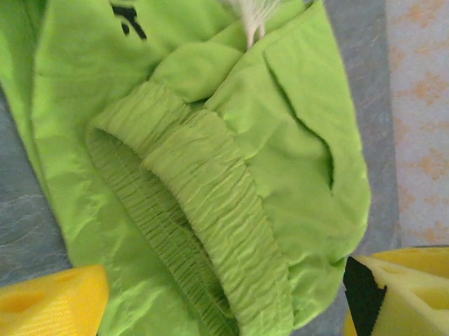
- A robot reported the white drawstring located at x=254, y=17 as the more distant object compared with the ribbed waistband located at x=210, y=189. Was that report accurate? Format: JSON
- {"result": "yes"}
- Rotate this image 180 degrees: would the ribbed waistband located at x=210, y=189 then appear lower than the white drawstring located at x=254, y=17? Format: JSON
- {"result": "no"}
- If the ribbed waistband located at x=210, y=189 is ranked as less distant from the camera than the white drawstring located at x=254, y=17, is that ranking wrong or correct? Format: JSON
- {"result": "correct"}
